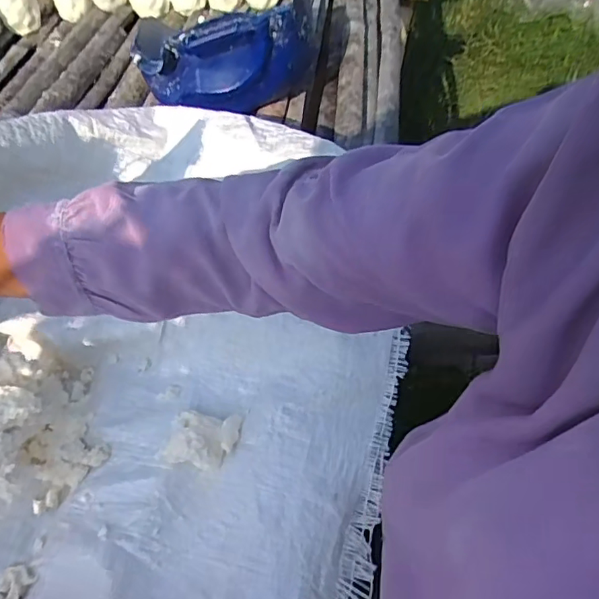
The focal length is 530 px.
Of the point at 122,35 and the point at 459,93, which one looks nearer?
the point at 122,35

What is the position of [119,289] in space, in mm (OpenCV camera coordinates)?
(-121, -7, 359)

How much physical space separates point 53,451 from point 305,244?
37.0cm

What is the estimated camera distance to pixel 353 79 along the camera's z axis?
34.45 inches

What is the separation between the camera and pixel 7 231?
0.351 metres

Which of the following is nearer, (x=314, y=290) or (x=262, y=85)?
(x=314, y=290)

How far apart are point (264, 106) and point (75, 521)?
2.071ft

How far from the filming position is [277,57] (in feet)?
2.440

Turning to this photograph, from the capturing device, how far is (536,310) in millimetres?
201

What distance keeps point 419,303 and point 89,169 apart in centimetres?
54.1

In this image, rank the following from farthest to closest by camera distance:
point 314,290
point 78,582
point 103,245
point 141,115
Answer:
point 141,115 > point 78,582 > point 103,245 > point 314,290

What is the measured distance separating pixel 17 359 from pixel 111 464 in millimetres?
132

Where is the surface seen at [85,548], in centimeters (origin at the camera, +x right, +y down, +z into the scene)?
(-18.4, 21.4, 46.0)

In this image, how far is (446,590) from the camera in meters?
0.237

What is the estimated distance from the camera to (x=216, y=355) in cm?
55.7

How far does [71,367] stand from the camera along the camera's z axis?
582 mm

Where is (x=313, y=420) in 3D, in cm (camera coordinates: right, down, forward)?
(1.3, 11.5, 50.4)

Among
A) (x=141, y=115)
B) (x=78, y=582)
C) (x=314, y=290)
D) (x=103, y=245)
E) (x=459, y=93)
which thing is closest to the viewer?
(x=314, y=290)

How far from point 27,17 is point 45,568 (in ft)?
3.308

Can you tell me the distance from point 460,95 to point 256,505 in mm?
1740

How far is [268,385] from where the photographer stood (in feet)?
1.760

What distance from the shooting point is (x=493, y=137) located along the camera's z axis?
227 millimetres

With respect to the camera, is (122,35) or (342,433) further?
(122,35)
